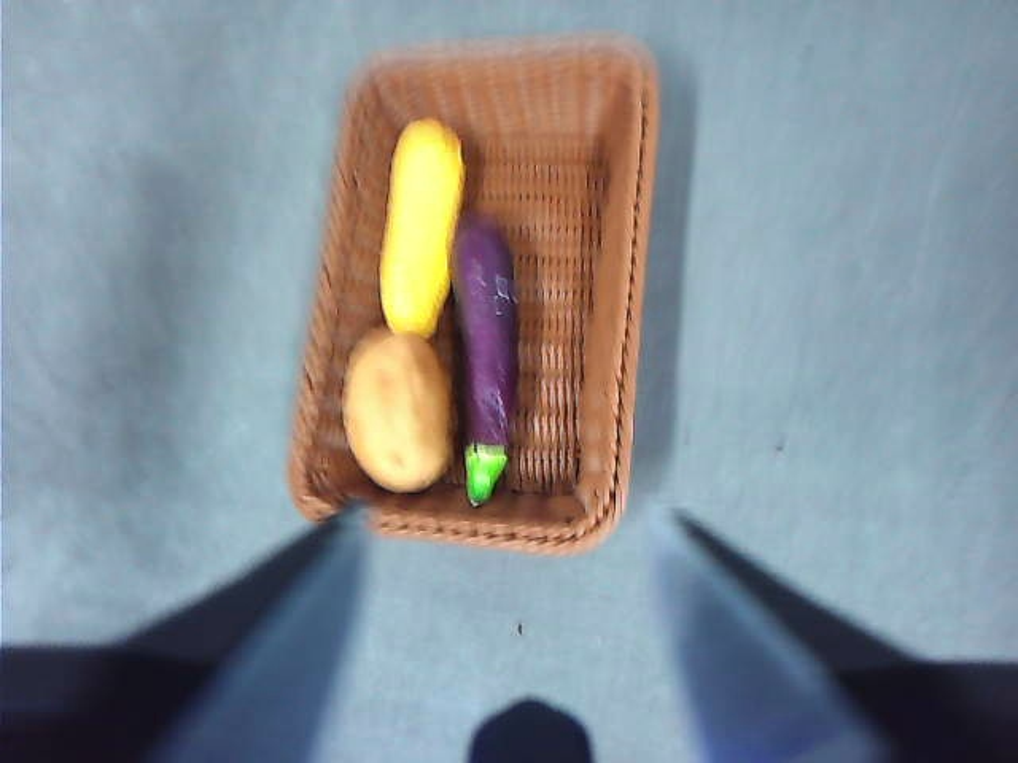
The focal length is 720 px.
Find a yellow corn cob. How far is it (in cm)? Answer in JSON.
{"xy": [422, 223], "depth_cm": 44.1}
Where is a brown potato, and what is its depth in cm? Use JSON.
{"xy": [400, 407], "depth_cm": 40.4}
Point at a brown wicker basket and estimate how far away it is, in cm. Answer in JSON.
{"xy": [613, 191], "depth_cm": 44.3}
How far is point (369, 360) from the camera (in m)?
0.411
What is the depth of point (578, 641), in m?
0.085
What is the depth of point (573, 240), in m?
0.468
